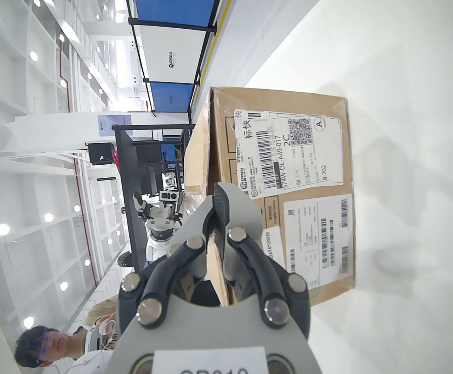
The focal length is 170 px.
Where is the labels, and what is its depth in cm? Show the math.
Location: (287, 152)
Edge pixels: (287, 113), (290, 191)
Apparent size = √((290 − 287)² + (191 − 113)²) = 78 px
Real size ≈ 8.2 cm
Distance from the camera = focal length × real size ÷ apparent size = 170 × 8.2 ÷ 78 = 17.9 cm
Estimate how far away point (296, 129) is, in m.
0.178
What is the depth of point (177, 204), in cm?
47.5
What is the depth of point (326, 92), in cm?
21.3
